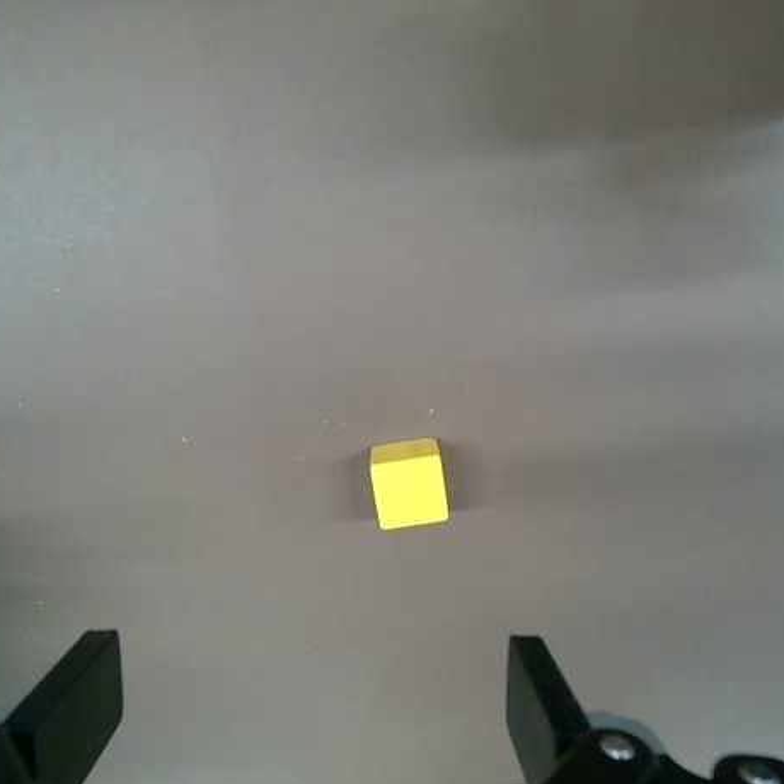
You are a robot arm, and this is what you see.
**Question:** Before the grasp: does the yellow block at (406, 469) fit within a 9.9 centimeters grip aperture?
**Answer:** yep

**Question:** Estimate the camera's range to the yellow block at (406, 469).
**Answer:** 45.5 centimeters

